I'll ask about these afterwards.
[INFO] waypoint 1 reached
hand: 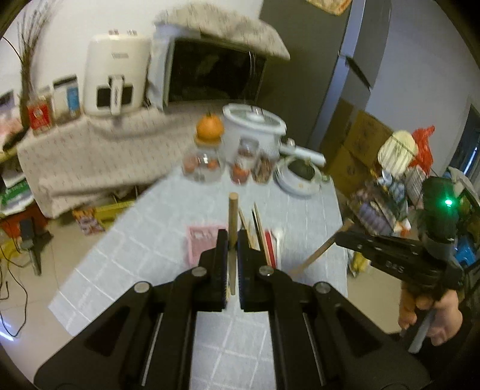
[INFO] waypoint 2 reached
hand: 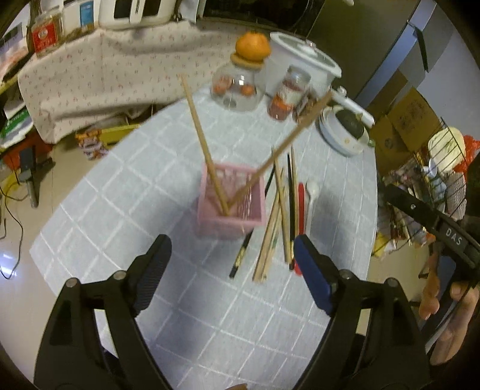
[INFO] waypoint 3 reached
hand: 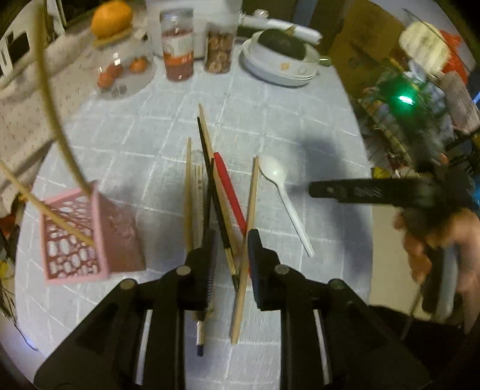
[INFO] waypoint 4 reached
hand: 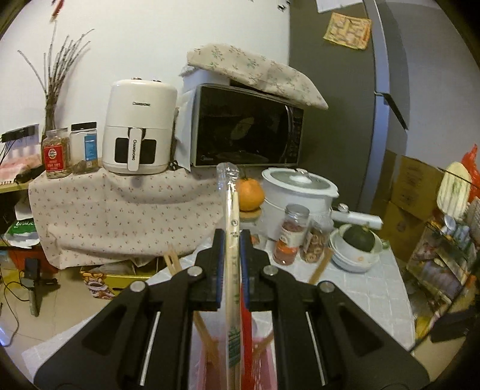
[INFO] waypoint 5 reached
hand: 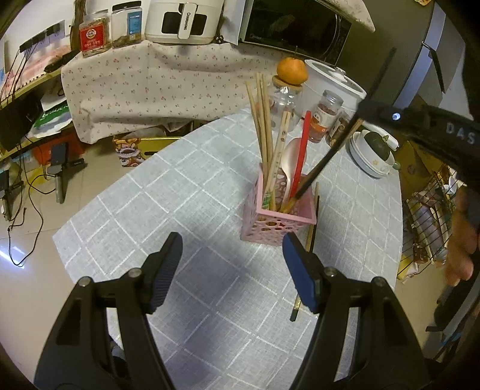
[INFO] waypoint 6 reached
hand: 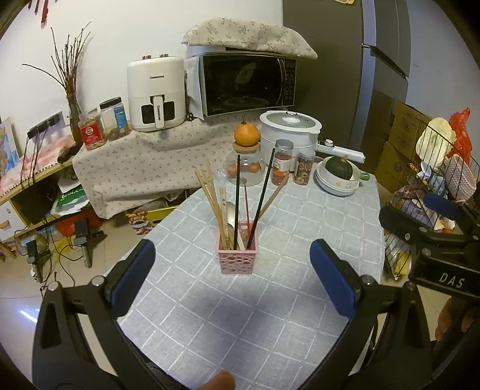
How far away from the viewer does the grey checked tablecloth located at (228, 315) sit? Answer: 11.8 inches, roughly.
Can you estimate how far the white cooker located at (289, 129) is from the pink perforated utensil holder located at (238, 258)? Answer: 16.7 inches
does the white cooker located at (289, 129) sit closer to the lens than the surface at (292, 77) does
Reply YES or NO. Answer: YES
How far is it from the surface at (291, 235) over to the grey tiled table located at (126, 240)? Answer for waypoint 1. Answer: Close to 16.4 inches.
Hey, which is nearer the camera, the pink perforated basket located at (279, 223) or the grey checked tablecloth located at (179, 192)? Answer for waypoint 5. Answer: It looks like the pink perforated basket is nearer.
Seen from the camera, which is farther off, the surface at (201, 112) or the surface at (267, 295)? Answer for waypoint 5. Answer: The surface at (201, 112) lies farther out.
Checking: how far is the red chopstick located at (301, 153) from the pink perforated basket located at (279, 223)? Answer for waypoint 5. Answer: Straight line: 3.5 inches.
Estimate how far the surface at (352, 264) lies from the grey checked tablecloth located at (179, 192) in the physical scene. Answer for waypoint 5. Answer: Roughly 13.7 inches.
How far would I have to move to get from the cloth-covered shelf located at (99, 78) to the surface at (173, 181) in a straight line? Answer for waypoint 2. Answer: About 16.8 inches.
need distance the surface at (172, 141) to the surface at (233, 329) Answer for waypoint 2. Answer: I'd say 13.6 inches.
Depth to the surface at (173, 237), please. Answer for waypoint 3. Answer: It's roughly 7.9 inches from the lens.
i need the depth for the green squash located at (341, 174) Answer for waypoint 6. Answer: Roughly 20.2 inches.
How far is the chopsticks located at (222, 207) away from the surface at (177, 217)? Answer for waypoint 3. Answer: Straight line: 2.2 inches.
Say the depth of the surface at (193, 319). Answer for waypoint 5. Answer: It's roughly 7.7 inches from the lens.
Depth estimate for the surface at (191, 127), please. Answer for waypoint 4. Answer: About 19.9 inches from the camera.
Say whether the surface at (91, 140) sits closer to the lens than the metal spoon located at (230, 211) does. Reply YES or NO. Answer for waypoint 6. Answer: NO
